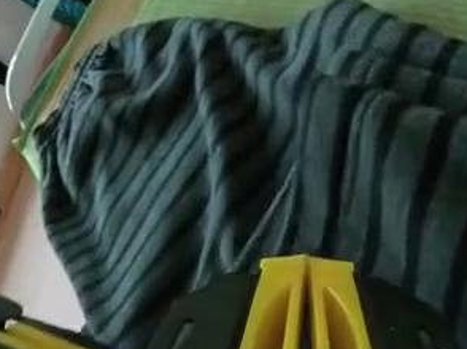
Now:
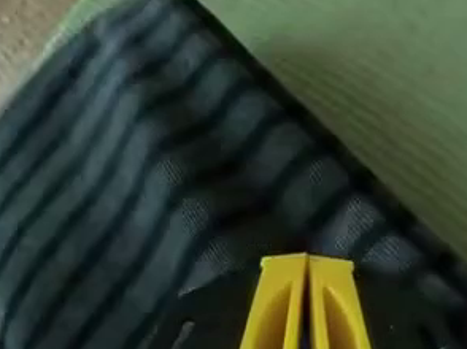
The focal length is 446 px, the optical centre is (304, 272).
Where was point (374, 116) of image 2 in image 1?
[282, 4]
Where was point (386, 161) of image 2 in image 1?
[289, 22]
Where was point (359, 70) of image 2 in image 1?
out of view
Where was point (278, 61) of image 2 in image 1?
[232, 4]
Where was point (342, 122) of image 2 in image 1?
[265, 16]
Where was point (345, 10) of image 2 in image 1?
out of view
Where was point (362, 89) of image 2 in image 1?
out of view
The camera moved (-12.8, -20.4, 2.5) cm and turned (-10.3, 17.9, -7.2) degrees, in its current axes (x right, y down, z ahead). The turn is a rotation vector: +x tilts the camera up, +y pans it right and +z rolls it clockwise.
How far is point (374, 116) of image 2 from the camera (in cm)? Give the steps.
Same point in image 1: (282, 4)
Lens distortion: too large to triangulate
Depth by eye ≈ 25.8 cm
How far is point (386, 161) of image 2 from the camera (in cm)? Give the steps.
Same point in image 1: (289, 22)
Lens distortion: too large to triangulate
Depth by eye ≈ 25.4 cm
